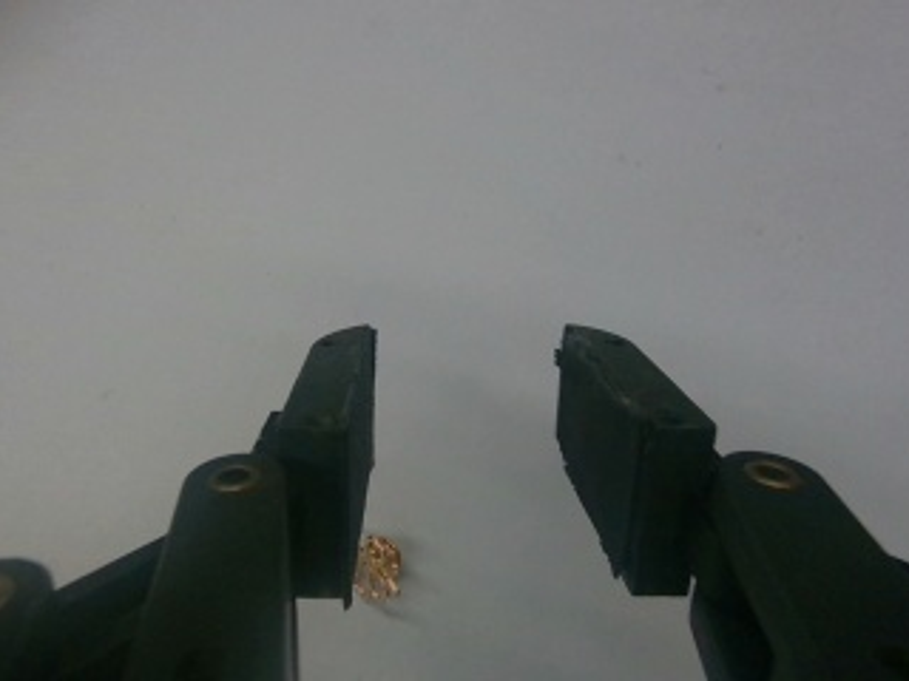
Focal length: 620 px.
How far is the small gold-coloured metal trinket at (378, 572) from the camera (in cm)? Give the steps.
True size ≈ 1.7 cm
Edges: (374, 603), (384, 536)
Size in the image = sqrt((384 - 374)^2 + (603 - 536)^2) = 68 px
Distance from the camera = focal length * true size / size in the image = 620 * 1.7 / 68 = 15.5 cm
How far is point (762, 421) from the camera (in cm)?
17.0
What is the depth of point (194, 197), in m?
0.23
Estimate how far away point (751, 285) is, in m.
0.19
